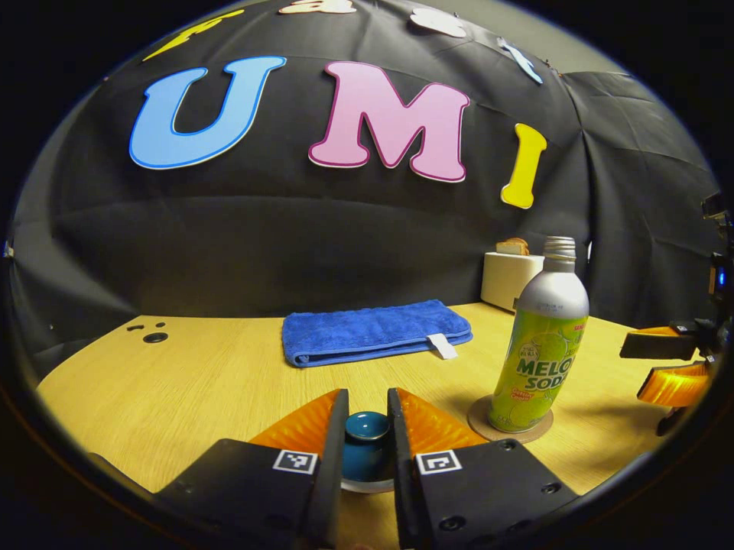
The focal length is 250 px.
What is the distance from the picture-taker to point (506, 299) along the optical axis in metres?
0.551

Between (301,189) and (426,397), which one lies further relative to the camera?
(301,189)

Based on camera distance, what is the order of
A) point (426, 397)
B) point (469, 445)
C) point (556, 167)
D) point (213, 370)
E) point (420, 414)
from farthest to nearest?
point (556, 167) → point (213, 370) → point (426, 397) → point (420, 414) → point (469, 445)

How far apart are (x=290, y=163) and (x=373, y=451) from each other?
19.34 inches

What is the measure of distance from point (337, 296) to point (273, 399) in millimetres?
322

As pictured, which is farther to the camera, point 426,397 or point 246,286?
point 246,286

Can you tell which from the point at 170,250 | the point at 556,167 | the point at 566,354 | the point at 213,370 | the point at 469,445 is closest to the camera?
the point at 469,445

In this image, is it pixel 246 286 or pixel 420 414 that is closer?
pixel 420 414

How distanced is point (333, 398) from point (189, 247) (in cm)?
46.3

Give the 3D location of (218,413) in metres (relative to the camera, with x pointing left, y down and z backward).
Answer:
(0.147, 0.152, -0.171)

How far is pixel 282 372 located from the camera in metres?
0.276

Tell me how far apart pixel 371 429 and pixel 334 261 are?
418 mm

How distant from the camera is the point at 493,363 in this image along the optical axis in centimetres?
29.8

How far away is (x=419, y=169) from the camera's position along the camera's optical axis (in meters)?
0.481

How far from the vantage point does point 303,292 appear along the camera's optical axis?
49.9cm

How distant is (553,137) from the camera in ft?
1.735

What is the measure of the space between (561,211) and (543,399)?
0.789 meters

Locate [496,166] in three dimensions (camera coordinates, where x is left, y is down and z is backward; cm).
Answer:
(-33.4, -32.4, -52.3)

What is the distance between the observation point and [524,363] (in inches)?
5.80

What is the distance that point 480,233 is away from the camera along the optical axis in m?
0.568

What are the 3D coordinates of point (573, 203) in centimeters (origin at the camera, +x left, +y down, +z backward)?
(-74.8, -30.4, -62.2)

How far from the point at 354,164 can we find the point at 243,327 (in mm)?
418

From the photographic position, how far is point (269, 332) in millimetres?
410
